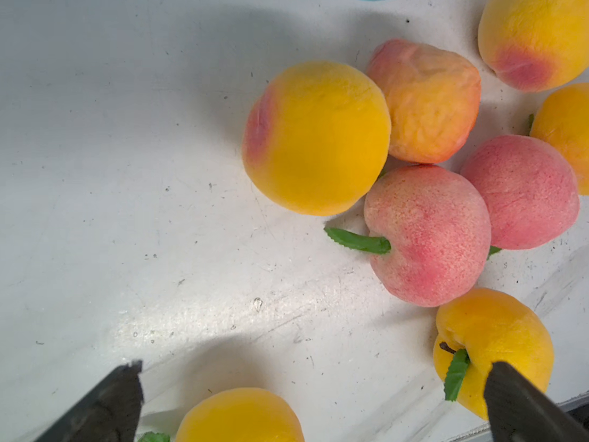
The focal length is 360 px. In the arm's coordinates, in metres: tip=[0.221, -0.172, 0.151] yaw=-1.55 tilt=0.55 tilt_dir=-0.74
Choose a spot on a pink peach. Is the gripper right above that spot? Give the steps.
Pink peach: pixel (519, 172)
Spot straight below the gripper: (217, 244)
Offset right in the image ≈ 0.183 m
Offset up in the image ≈ 0.040 m
Image right, in the arm's axes = (cos(yaw), sin(yaw)) = (cos(-1.55), sin(-1.55)) = (0.021, -1.000)
Image up, in the arm's axes = (-sin(yaw), cos(yaw)) = (1.000, 0.021)
Move = offset right × image right + offset up × image up = 0.183 × (0.021, -1.000) + 0.040 × (1.000, 0.021) = (0.044, -0.182) m
New position = tip + move = (0.221, -0.172) + (0.044, -0.182) = (0.265, -0.354) m
Distance to move = √(0.044² + (-0.182)²) = 0.187 m
Lined up (within 0.02 m)? 0.187 ≥ 0.02, so no
